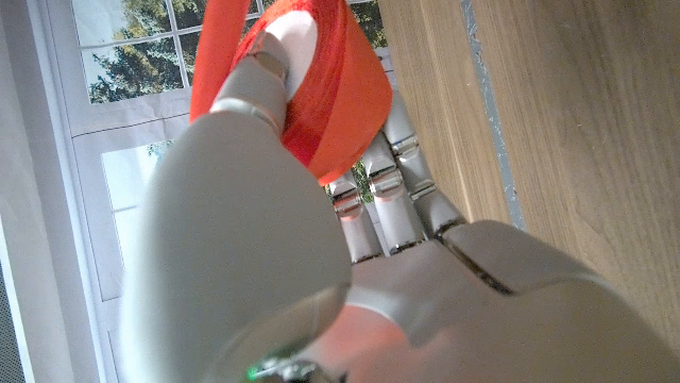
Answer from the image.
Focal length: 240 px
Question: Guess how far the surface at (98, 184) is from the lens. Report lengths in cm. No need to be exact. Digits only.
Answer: 50

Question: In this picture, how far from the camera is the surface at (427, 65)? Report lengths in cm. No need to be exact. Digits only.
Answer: 43

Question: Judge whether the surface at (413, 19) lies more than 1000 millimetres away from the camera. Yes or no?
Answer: No.

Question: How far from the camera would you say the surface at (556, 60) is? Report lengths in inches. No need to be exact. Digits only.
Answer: 9

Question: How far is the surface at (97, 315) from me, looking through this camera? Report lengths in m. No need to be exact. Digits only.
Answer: 0.49

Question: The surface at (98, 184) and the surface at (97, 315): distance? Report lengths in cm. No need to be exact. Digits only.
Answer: 25

